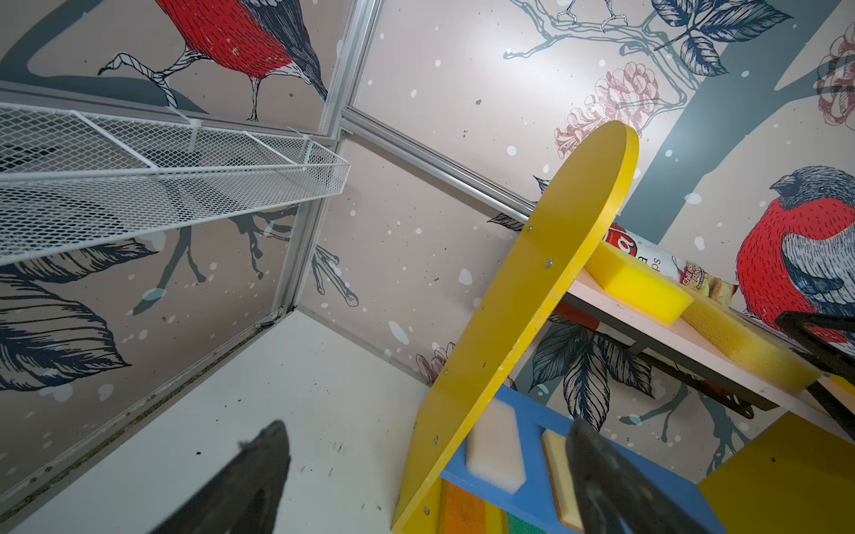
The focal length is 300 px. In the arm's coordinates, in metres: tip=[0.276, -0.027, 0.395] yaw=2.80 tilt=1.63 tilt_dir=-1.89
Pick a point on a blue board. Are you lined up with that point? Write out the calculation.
Blue board: pixel (530, 503)
Spot straight below the gripper: below the picture
Offset right in the picture ≈ 0.258 m
Offset up in the picture ≈ 0.164 m
Picture right, in the arm's axes = (cos(yaw), sin(yaw)) = (cos(2.80), sin(2.80)) = (-0.942, 0.335)
Picture up, in the arm's axes = (-sin(yaw), cos(yaw)) = (-0.335, -0.942)
Move = offset right * picture right + offset up * picture up = 0.258 * (-0.942, 0.335) + 0.164 * (-0.335, -0.942) = (-0.298, -0.068) m
New position = tip + move = (0.276, -0.027) + (-0.298, -0.068) = (-0.022, -0.095) m
Length of the move = sqrt((-0.298)^2 + (-0.068)^2) = 0.306 m
Lined up (within 0.02 m)? 0.306 >= 0.02, so no
